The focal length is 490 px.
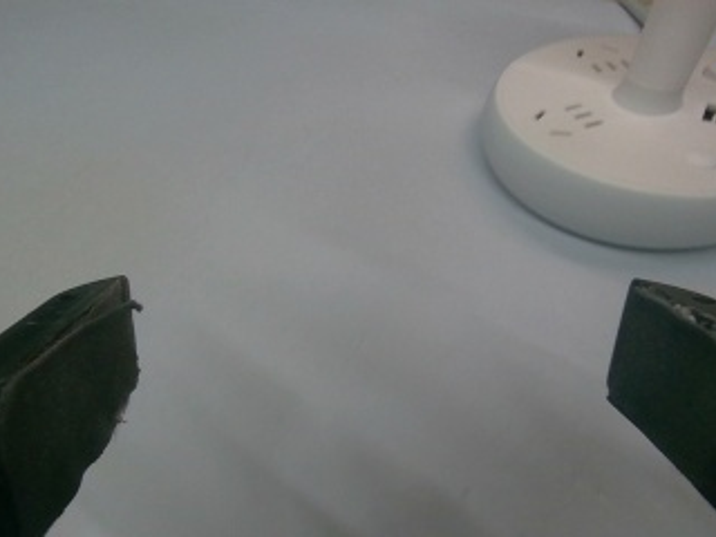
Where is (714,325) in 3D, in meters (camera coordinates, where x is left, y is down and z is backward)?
(-0.052, 0.008, -0.074)

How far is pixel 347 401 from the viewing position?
5.93 inches

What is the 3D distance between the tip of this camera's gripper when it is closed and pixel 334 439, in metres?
0.054

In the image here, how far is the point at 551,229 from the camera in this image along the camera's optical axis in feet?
0.644

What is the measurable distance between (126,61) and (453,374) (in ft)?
0.940

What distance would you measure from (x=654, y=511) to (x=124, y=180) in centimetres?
23.5

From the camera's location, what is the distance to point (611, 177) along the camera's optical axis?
172mm

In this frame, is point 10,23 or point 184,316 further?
point 10,23

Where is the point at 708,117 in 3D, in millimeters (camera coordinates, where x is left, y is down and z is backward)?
(-134, -58, -197)

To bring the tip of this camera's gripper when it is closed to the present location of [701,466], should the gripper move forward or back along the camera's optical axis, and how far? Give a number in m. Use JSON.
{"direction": "back", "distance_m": 0.037}

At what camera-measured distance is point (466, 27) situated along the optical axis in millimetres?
312

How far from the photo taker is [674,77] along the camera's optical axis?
18.4cm

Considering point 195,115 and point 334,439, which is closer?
point 334,439

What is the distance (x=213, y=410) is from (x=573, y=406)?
0.109 metres

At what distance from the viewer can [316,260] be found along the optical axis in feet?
0.620

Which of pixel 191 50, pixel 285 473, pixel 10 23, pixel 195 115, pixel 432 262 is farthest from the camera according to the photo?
pixel 10 23

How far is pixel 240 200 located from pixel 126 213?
0.051 metres

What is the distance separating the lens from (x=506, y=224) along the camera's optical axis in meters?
0.198

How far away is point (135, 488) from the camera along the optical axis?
13.4 centimetres

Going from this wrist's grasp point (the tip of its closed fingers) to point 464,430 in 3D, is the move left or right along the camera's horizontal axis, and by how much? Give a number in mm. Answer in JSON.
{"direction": "right", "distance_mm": 31}

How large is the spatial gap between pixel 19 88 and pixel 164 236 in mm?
185

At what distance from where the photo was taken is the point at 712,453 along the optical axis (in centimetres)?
7.4

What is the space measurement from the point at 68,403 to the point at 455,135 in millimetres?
212

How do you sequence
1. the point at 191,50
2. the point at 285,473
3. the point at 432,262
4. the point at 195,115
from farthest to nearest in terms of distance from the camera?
the point at 191,50 > the point at 195,115 > the point at 432,262 > the point at 285,473

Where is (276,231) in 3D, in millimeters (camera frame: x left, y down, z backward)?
(34, -15, -200)

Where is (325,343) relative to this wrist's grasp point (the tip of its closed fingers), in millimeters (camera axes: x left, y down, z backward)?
(11, 19, -52)

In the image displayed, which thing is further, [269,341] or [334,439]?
[269,341]
